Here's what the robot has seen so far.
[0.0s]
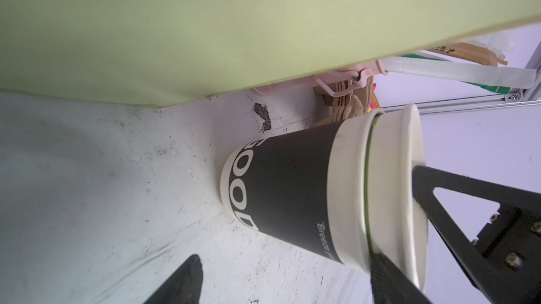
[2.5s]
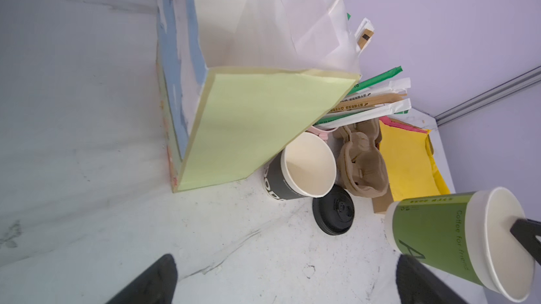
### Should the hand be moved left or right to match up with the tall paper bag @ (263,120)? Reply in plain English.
Left.

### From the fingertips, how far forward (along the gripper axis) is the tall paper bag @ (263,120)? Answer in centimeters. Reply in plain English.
Still 9.4 cm.

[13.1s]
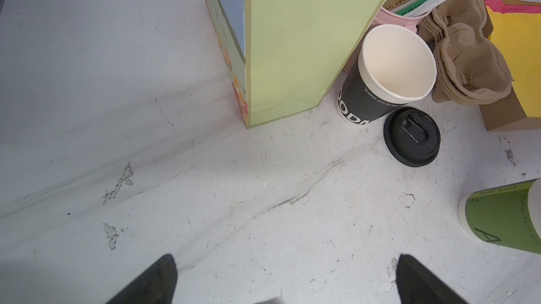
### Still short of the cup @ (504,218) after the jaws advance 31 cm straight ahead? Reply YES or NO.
NO

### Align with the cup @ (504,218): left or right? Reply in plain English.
The cup @ (504,218)? right.

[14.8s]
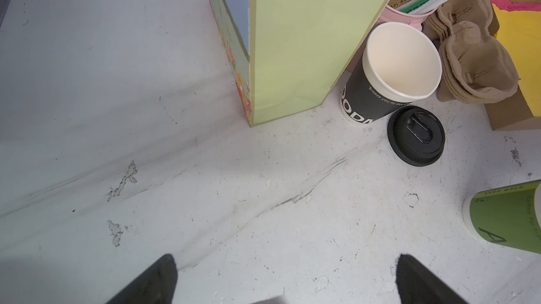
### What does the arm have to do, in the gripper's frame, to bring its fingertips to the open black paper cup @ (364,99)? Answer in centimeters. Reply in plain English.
The move is 9.5 cm to the right, 1.2 cm up and 19.8 cm forward.

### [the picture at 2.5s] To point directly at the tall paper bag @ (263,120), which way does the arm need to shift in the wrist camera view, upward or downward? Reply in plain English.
Up, in its own frame.

